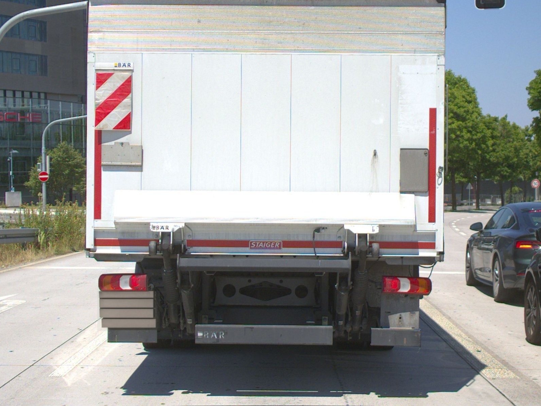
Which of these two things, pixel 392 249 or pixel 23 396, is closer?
pixel 392 249

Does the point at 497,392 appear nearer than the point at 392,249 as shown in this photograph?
No

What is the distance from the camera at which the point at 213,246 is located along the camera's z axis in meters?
8.07

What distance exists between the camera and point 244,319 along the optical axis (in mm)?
8593

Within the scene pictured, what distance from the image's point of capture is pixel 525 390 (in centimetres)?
897

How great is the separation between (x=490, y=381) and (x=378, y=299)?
3.80ft

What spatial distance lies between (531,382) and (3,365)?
445 centimetres

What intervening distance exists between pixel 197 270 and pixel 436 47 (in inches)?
137

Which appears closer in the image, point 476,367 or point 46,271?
point 476,367

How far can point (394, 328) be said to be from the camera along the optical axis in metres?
8.10

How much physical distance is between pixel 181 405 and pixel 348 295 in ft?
8.02

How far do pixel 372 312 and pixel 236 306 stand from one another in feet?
6.66

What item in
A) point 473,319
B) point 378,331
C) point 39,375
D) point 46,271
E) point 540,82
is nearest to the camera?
point 378,331

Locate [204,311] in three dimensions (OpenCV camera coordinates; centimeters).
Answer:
(-49, 79, 851)

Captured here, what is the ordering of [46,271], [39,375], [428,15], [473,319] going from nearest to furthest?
1. [428,15]
2. [39,375]
3. [473,319]
4. [46,271]

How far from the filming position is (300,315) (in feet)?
28.4

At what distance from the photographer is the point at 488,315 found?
47.2 ft

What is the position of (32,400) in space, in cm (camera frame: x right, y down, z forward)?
(-173, 143, 842)

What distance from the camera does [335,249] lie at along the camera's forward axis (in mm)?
7947

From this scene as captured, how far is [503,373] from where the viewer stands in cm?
980

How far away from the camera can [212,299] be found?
27.8 ft

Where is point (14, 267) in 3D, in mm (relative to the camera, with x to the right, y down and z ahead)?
(-4805, 1206, 21723)

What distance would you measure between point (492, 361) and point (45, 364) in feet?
13.2
